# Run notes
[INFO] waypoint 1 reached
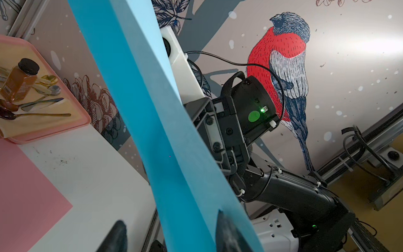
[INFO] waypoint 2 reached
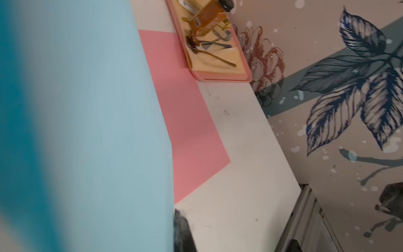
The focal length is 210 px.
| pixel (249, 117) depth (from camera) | 0.59 m |
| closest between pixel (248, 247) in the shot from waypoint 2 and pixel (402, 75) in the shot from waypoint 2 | pixel (248, 247) in the shot from waypoint 2 |
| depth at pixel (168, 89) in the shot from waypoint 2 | 0.40 m |
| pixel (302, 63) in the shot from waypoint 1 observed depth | 0.64 m |
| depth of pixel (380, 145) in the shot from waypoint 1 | 0.66 m |
